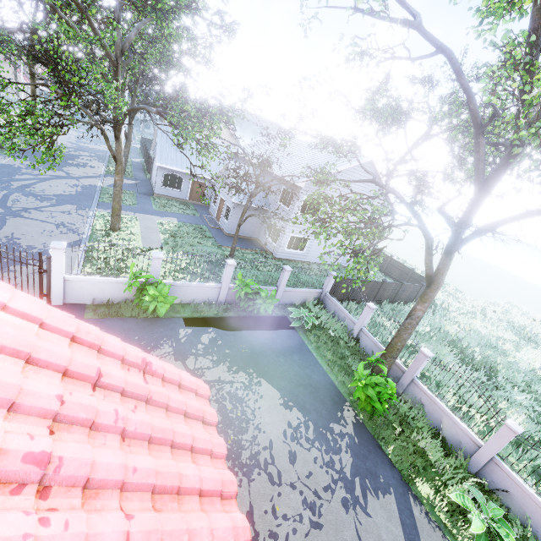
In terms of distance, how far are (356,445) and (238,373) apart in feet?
15.6

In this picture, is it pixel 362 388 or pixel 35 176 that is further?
pixel 35 176

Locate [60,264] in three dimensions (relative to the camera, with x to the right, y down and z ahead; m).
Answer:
(-7.61, -0.23, 9.80)

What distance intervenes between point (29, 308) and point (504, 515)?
535 inches

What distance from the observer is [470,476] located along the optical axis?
947 centimetres

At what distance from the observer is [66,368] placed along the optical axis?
3.03m

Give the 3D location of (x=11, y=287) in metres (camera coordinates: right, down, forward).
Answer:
(-3.09, 0.21, 3.22)

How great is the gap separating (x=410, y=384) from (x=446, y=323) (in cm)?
1150

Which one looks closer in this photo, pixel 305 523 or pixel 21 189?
pixel 305 523

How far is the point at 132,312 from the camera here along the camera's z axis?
11.3m

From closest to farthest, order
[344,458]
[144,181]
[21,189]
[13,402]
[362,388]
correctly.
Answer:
[13,402] → [344,458] → [362,388] → [21,189] → [144,181]

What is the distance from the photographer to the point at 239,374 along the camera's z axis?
406 inches

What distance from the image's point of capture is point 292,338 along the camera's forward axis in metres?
13.5

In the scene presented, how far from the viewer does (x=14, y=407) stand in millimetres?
2365

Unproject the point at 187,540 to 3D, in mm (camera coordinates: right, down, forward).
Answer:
(-851, 2761, 2766)

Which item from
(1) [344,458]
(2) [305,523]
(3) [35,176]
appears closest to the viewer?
(2) [305,523]

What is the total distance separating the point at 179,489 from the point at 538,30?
1099 centimetres

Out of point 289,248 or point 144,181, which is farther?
point 144,181

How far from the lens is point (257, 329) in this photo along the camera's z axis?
13.2m

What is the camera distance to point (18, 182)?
1958 centimetres

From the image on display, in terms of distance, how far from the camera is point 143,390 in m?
3.76

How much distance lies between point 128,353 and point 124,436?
1.25m

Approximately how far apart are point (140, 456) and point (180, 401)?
4.02 feet
